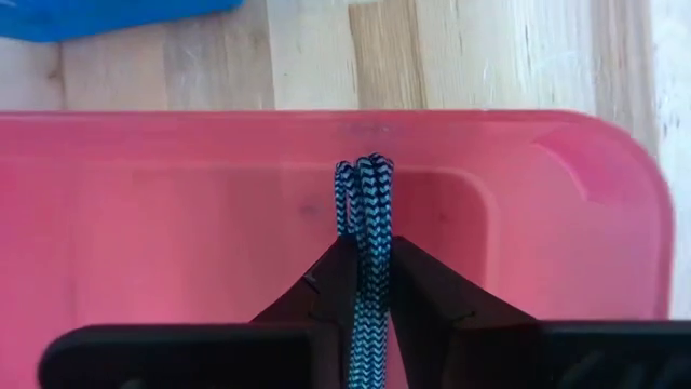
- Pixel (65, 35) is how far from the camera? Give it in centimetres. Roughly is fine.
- 13 centimetres or so.
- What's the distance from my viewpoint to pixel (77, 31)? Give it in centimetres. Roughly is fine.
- About 13 centimetres from the camera.
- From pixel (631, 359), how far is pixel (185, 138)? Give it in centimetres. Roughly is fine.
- roughly 14 centimetres
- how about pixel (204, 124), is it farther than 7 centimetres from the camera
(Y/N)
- Y.
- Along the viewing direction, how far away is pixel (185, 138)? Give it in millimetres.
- Roughly 137 millimetres from the viewpoint.
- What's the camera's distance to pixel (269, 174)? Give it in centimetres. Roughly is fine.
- Its depth is about 13 centimetres.
